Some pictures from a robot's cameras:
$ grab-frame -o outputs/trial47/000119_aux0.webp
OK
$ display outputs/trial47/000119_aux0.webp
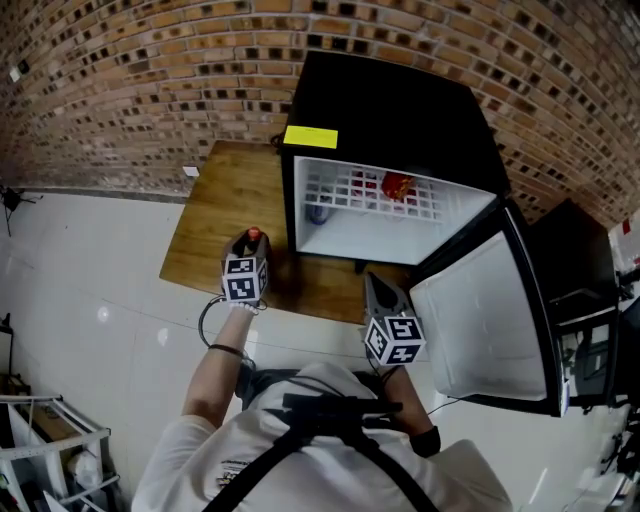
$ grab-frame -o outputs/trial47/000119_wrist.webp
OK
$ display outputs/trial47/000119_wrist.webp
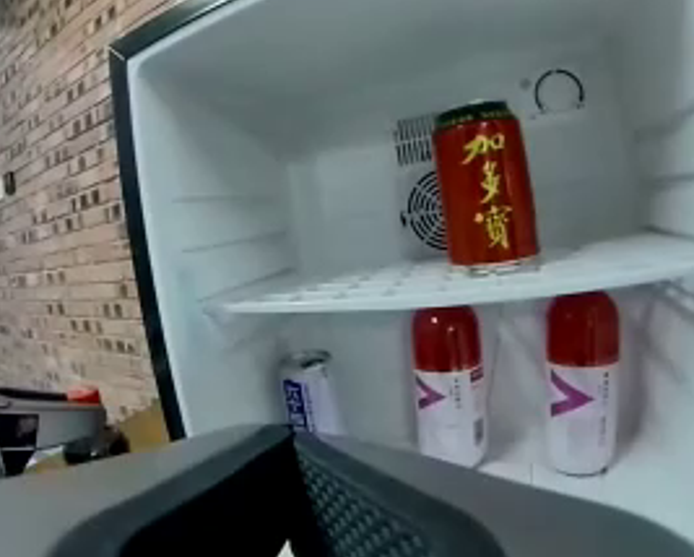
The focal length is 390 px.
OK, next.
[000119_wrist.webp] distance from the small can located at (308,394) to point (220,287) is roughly 12.1 cm
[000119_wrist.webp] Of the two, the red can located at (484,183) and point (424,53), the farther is point (424,53).
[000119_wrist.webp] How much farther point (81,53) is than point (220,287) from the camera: 62.7 cm.
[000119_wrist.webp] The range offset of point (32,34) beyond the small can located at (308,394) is 70.5 cm.
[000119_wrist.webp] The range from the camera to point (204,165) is 30.9 cm.
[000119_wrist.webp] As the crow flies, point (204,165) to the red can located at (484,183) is 22.3 cm.
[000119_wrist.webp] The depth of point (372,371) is 44.5 cm.
